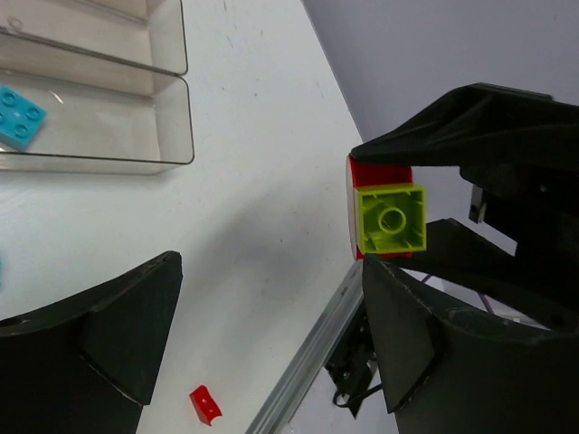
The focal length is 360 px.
Q: If I slice the image with a vertical cut through the gripper, which piece, left or right, would not contain the lime green brick at <391, 210>?
A: left
Q: In the camera's image, would moving the small red lego at <208, 410> straight to the right head it toward the lime green brick at <391, 210>?
A: yes
